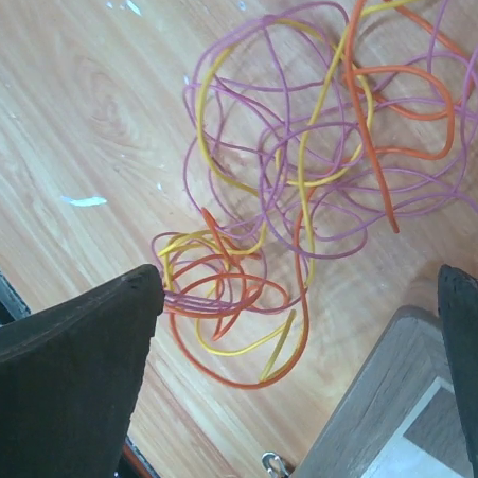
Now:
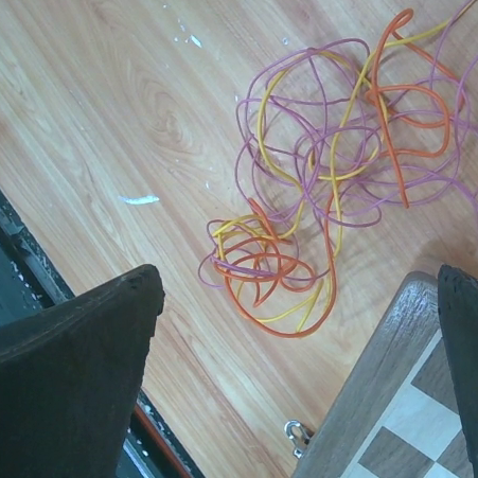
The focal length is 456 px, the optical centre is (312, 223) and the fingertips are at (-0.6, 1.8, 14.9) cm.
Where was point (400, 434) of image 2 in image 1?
out of view
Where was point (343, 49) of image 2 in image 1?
[316, 15]
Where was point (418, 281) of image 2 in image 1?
[412, 317]
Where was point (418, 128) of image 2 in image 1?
[413, 120]
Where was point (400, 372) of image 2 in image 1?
[390, 422]
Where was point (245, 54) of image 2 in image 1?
[193, 23]
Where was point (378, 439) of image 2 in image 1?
out of view
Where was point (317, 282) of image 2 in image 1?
[291, 307]
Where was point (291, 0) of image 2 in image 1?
out of view
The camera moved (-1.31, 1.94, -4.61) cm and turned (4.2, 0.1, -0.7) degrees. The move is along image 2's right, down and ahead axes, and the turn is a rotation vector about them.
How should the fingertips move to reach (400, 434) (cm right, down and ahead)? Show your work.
Same point in image 1: out of view, so can't triangulate
Depth ≈ 22.6 cm
Right of the camera = (x - centre x) * depth / focal length = (400 - 312) * 22.6 / 456 = 4.4 cm
Down from the camera = (y - centre y) * depth / focal length = (434 - 223) * 22.6 / 456 = 10.5 cm
Offset = (right, down, depth) - fingertips = (4.4, 10.5, 22.6) - (-0.6, 1.8, 14.9) = (5.0, 8.7, 7.7) cm
Is that point where the fingertips would close? no
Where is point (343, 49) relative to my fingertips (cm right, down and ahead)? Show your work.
Same point in image 1: (316, 15)
Lens distortion: small
Corrected for the turn = (316, 15) rotated by (-4.2, -0.1, 0.7) degrees = (317, 54)
Disparity in x = 317 - 343 = -26 px
Pixels from centre = 317 - 312 = 5 px
Depth = (focal length * move right - pixels from centre * move ahead) / disparity = (456 * (-1.31) - 5 * (-4.61)) / (-26) = (-597.36 - (-23.05)) / (-26) = -574.31 / (-26) = 22.1 cm
Right of the camera = (x - centre x) * depth / focal length = (343 - 312) * 22.1 / 456 = 1.5 cm
Down from the camera = (y - centre y) * depth / focal length = (49 - 223) * 22.1 / 456 = -8.4 cm
Offset = (right, down, depth) - fingertips = (1.5, -8.4, 22.1) - (-0.6, 1.8, 14.9) = (2.1, -10.2, 7.2) cm
Is that point where the fingertips would close? no
